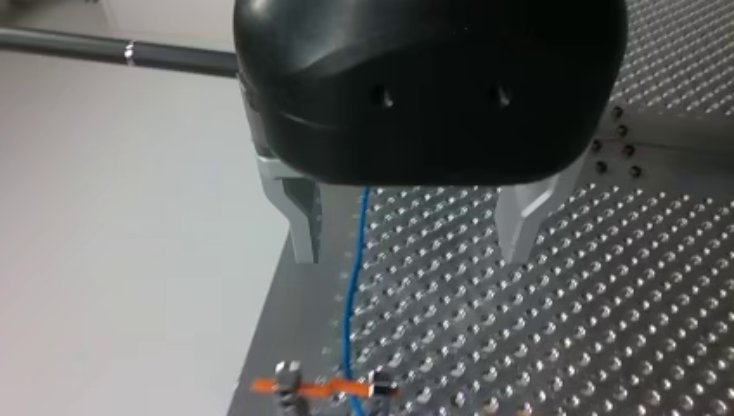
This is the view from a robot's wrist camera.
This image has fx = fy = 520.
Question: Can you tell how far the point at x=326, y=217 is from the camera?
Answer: The distance between the lens and the point at x=326, y=217 is 416 mm.

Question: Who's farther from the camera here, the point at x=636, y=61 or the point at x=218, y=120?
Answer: Measured from the camera, the farther of the point at x=636, y=61 and the point at x=218, y=120 is the point at x=218, y=120.

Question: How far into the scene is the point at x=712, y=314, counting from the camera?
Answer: From where the picture was taken, the point at x=712, y=314 is about 369 mm away.

